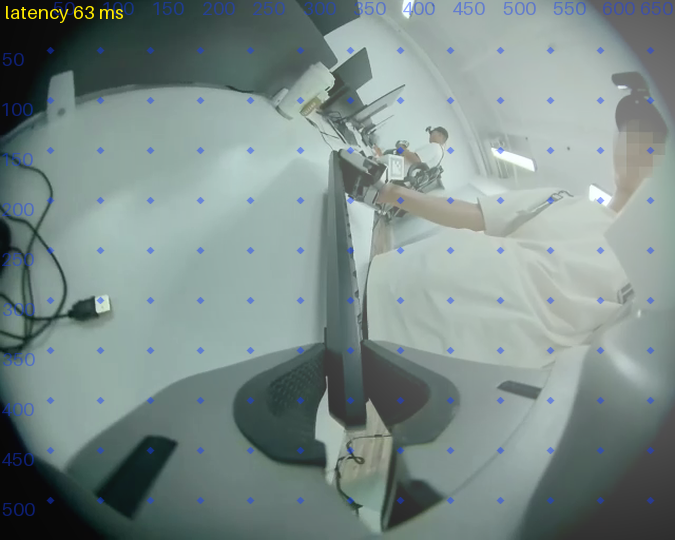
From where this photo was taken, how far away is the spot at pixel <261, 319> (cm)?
roughly 15.9 cm
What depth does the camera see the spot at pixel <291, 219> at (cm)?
roughly 25.6 cm
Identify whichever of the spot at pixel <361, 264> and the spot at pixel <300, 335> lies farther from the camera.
the spot at pixel <361, 264>
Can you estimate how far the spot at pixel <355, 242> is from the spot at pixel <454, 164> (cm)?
roughly 428.0 cm
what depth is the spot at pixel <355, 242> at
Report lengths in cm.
roughly 42.5 cm
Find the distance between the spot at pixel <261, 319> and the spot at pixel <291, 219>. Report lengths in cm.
roughly 16.7 cm
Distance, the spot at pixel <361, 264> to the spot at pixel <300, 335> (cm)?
roughly 25.1 cm
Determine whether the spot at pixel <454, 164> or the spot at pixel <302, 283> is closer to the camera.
the spot at pixel <302, 283>
